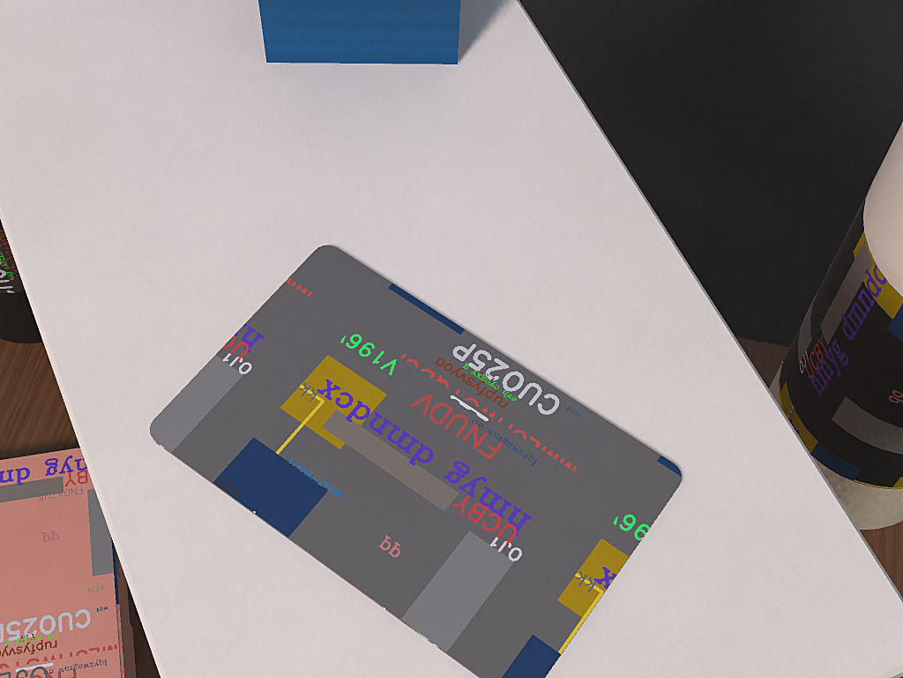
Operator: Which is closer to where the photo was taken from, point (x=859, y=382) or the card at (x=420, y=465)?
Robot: card at (x=420, y=465)
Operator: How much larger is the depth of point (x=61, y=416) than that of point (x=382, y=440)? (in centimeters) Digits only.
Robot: 29.6
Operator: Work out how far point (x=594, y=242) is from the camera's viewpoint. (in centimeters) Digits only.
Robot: 27.3
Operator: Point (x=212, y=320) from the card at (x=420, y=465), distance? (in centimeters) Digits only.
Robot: 5.2
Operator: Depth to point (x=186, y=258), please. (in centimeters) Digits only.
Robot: 26.8
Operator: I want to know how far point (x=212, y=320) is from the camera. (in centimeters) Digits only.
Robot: 26.1
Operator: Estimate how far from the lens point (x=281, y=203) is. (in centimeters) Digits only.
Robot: 27.5
